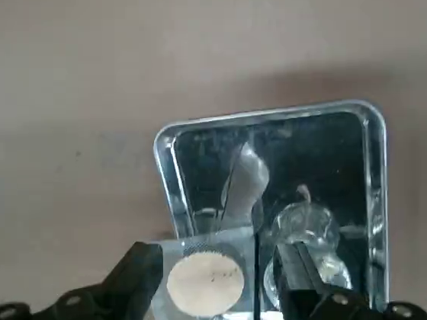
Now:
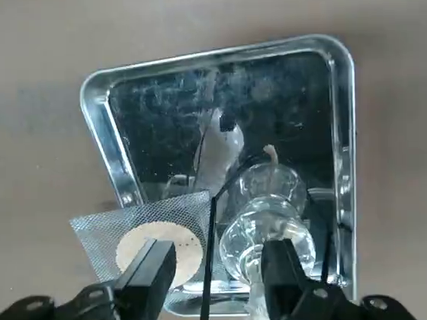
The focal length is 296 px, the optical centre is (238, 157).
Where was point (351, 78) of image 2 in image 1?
[382, 135]
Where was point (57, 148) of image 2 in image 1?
[125, 183]
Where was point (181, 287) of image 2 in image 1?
[220, 316]
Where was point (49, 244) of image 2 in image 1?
[105, 268]
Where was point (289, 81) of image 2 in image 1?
[328, 135]
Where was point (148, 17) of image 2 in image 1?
[213, 82]
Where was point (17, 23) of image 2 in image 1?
[109, 84]
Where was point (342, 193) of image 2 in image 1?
[374, 233]
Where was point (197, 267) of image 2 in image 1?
[238, 297]
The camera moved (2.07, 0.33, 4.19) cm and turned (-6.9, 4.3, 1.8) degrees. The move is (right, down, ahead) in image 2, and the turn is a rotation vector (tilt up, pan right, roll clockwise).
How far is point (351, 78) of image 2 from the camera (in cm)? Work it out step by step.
Same point in image 1: (382, 135)
Lens distortion: small
With the camera's turn undone = (382, 135) rotated by (6.9, -4.3, -1.8) degrees = (356, 96)
Disparity in y = 96 − 78 = 18 px
Pixels from centre = 96 − 157 = -61 px
Depth = (focal length × move down − pixels from centre × move ahead) / disparity = (296 × 0.33 − (-61) × 4.19) / 18 = (97.68 − (-255.59)) / 18 = 353.27 / 18 = 19.6 cm
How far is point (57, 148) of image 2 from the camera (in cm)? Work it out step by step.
Same point in image 1: (125, 183)
Lens distortion: small
With the camera's turn undone = (125, 183) rotated by (6.9, -4.3, -1.8) degrees = (100, 152)
Disparity in x = 100 − 57 = 43 px
Pixels from centre = 100 − 238 = -138 px
Depth = (focal length × move right − pixels from centre × move ahead) / disparity = (296 × 2.07 − (-138) × 4.19) / 43 = (612.72 − (-578.22)) / 43 = 1190.94 / 43 = 27.7 cm
